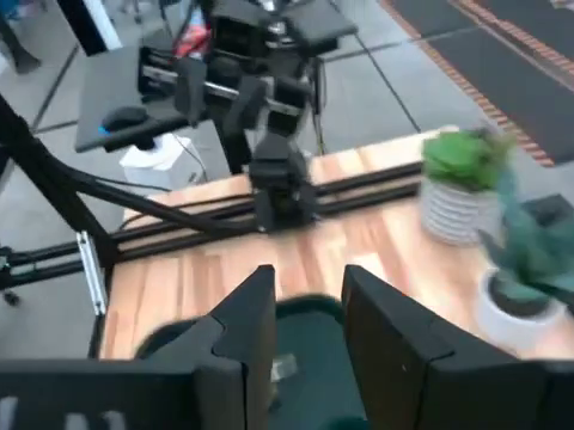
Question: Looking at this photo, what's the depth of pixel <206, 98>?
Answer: about 399 mm

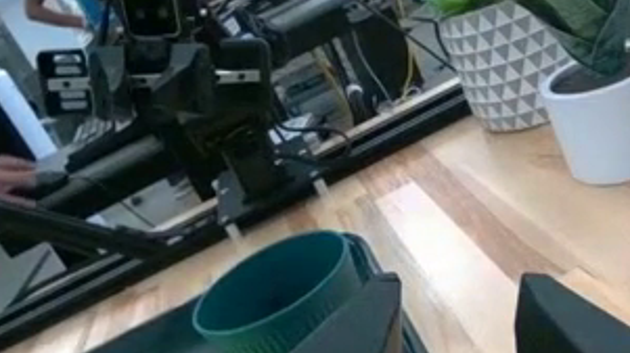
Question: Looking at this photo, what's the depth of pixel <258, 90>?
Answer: about 615 mm

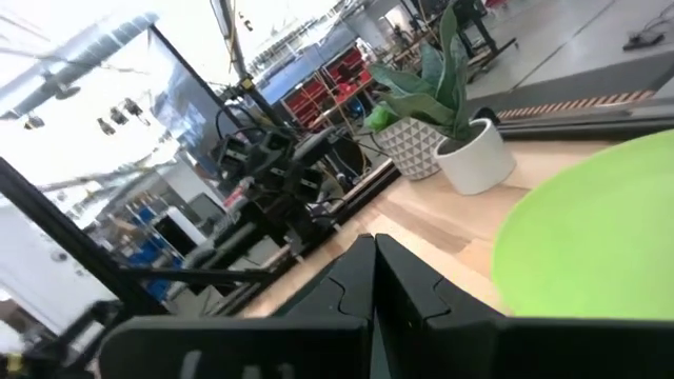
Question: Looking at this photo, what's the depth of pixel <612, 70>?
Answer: about 2672 mm

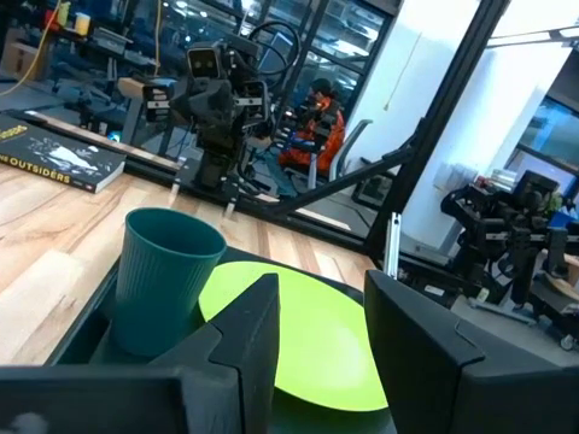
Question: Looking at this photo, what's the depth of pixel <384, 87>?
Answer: about 4713 mm

